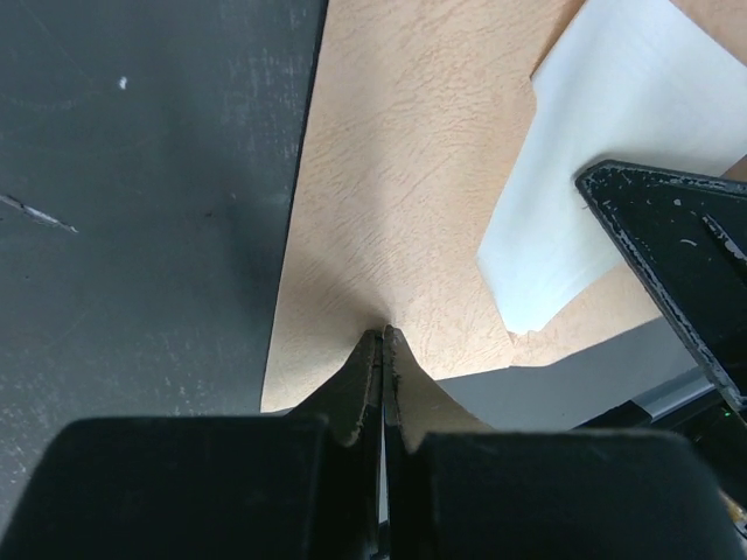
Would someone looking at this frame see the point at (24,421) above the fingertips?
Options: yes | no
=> no
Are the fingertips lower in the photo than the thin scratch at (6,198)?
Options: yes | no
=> yes
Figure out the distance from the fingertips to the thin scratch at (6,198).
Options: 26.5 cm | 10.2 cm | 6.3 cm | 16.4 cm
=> 10.2 cm
